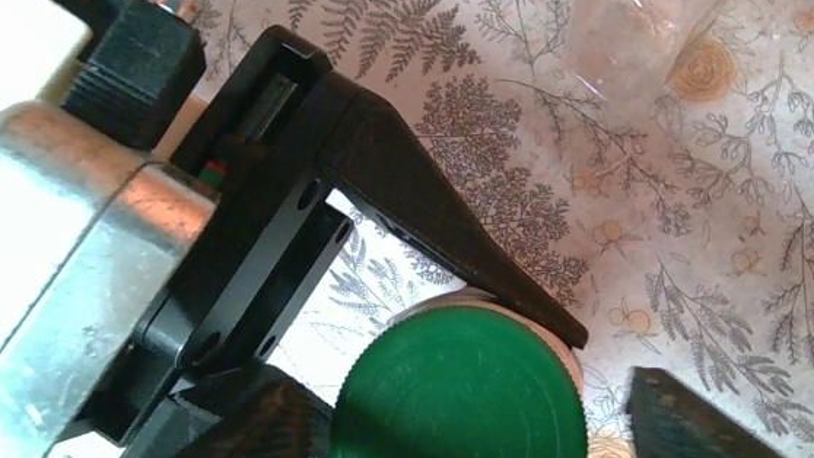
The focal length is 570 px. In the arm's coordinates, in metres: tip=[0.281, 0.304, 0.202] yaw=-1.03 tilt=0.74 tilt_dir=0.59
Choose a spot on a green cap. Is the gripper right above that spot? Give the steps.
Green cap: at (460, 436)
Spot straight below the gripper: (469, 399)
Offset right in the picture ≈ -0.001 m
Offset up in the picture ≈ -0.005 m
Picture right, in the arm's axes = (cos(yaw), sin(yaw)) = (cos(-1.03), sin(-1.03)) = (0.515, -0.857)
Picture up, in the arm's axes = (-sin(yaw), cos(yaw)) = (0.857, 0.515)
Move = offset right × picture right + offset up × picture up = -0.001 × (0.515, -0.857) + (-0.005) × (0.857, 0.515) = (-0.005, -0.002) m
Goal = tip + move = (0.281, 0.304) + (-0.005, -0.002) = (0.276, 0.302) m
Length of the move = √((-0.005)² + (-0.002)²) = 0.005 m
Lined up (within 0.02 m)? 0.005 < 0.02, so yes
